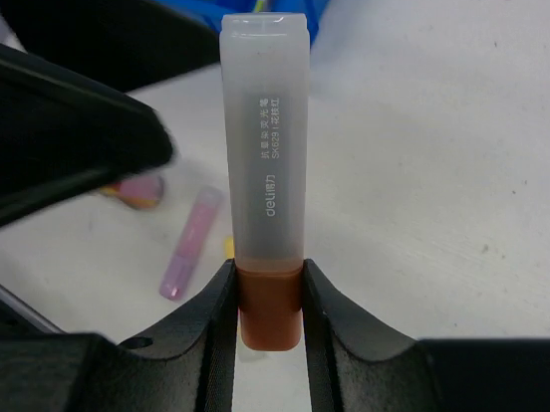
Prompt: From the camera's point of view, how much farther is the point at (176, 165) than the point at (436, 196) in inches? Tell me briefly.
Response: Depth difference is 3 inches.

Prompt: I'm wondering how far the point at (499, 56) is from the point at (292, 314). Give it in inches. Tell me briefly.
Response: About 13 inches apart.

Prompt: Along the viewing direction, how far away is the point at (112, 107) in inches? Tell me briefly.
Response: Somewhere near 3 inches.

